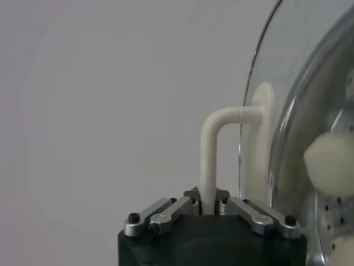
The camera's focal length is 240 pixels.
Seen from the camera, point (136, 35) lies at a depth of 49.6 cm.
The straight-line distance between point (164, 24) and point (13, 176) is 46.0 cm.
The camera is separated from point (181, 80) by 50.6 cm.
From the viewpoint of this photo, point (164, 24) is 49.1 cm away.
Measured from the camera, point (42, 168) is 54.2 cm away.
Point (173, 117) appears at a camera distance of 51.8 cm.
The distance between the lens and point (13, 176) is 54.6 cm.
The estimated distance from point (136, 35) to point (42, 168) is 35.2 cm.
